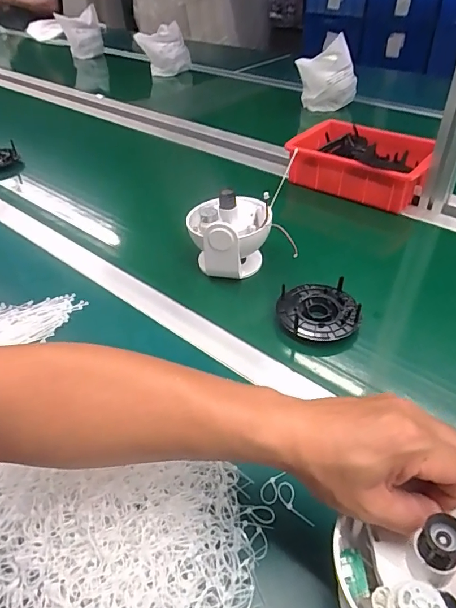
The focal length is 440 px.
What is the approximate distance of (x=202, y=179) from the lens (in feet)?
3.65

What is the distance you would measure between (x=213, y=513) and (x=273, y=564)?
6.0 cm

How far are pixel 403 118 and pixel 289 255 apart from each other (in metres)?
0.68

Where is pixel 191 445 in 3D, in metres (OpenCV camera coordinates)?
(-0.024, 0.095, 0.295)

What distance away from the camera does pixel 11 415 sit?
273 mm

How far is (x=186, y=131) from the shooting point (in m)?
1.14

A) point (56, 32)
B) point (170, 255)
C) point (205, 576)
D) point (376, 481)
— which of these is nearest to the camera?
point (376, 481)

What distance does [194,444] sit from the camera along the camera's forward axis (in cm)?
29.5

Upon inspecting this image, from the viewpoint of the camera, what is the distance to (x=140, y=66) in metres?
1.78

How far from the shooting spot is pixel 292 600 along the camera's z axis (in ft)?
1.07

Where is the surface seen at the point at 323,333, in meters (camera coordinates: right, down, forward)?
(0.114, 0.035, 0.523)

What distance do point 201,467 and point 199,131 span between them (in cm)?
91.8

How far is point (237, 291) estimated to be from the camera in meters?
1.03

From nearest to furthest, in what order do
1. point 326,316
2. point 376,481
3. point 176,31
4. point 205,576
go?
point 376,481 < point 205,576 < point 326,316 < point 176,31

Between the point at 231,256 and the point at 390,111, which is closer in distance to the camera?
the point at 231,256

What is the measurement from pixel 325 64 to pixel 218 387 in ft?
3.62

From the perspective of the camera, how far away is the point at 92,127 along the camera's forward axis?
1327mm

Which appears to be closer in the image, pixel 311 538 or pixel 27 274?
pixel 311 538

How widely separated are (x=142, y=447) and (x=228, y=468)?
4.88 inches

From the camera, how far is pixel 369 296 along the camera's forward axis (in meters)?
0.89

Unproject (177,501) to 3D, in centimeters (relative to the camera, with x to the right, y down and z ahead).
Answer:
(-4.0, 15.9, 35.3)

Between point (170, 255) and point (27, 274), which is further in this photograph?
point (170, 255)

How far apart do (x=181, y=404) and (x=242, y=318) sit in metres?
0.74
